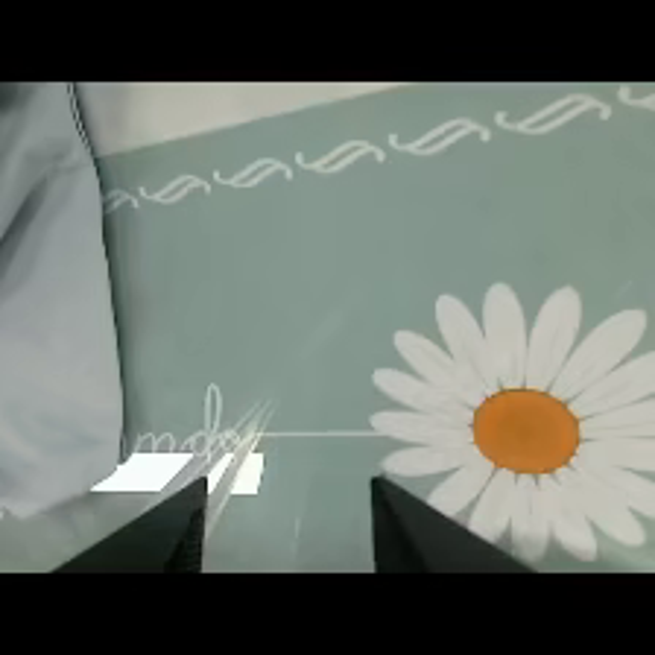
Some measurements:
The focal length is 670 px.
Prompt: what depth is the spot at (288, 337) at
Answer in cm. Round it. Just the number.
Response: 29

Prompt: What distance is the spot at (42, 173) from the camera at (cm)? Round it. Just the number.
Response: 30

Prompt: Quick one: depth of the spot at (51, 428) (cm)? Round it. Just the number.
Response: 37

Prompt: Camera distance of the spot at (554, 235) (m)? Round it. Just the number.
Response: 0.23

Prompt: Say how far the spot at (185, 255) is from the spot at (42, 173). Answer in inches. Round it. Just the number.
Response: 3

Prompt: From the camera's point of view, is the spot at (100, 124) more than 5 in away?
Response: yep

